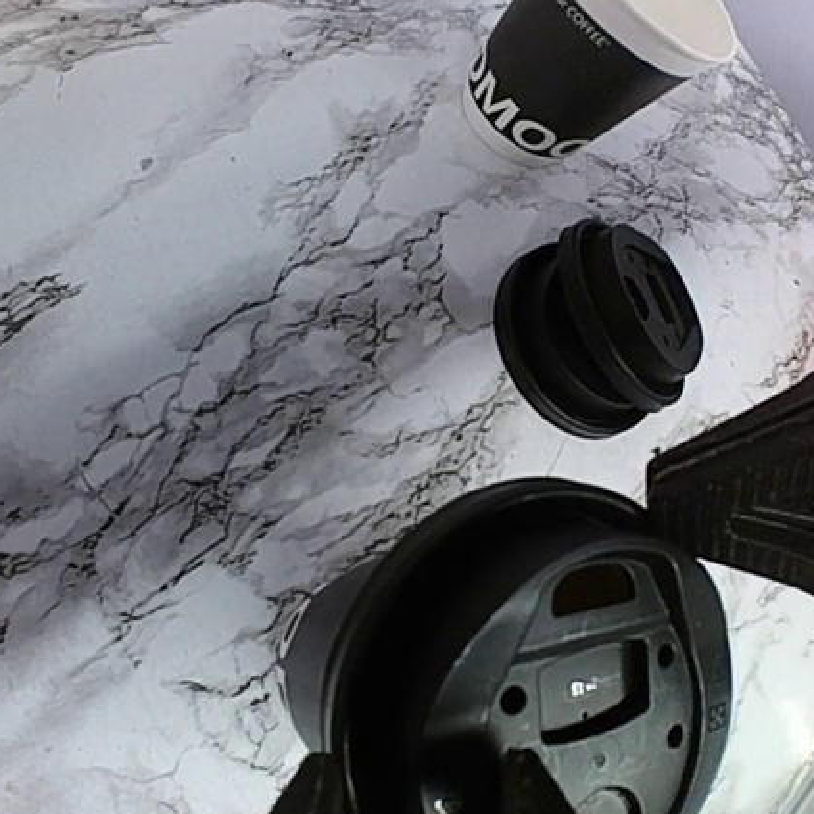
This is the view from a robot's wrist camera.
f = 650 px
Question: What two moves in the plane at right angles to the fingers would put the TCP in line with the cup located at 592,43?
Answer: Lining the jaws up with the cup located at 592,43 requires a translation of 6.5 centimetres right and 13.6 centimetres up.

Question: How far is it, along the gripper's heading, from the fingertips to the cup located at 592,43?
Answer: Moving straight along its axis, the tool tip reaches the level of the cup located at 592,43 after 18.6 centimetres.

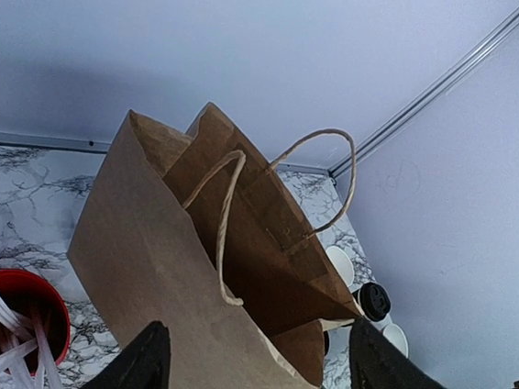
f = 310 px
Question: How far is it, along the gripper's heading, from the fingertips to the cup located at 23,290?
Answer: Moving straight along its axis, the tool tip reaches the level of the cup located at 23,290 after 12.7 centimetres.

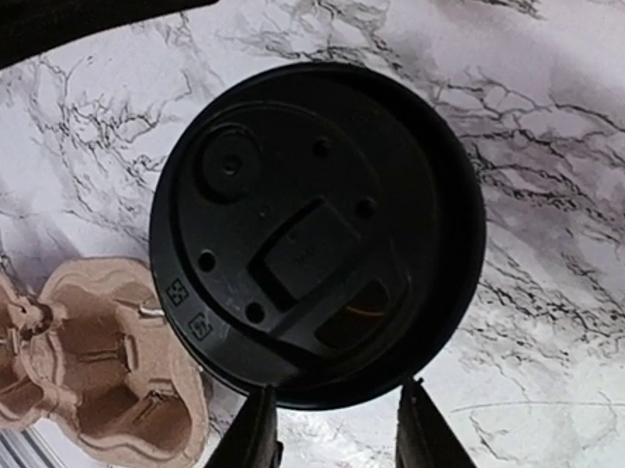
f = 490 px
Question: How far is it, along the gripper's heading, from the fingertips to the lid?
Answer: Moving straight along its axis, the tool tip reaches the level of the lid after 2.5 centimetres.

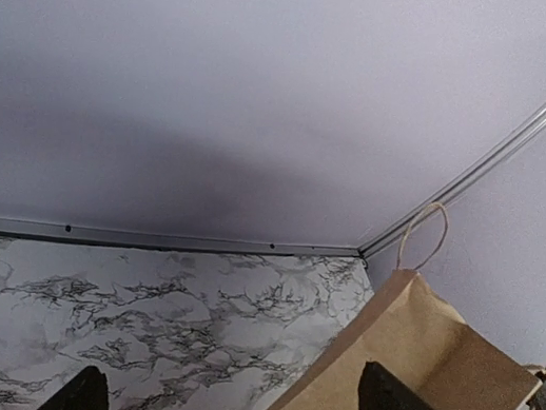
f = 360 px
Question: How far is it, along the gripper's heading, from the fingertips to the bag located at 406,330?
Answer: Moving straight along its axis, the tool tip reaches the level of the bag located at 406,330 after 7.8 centimetres.

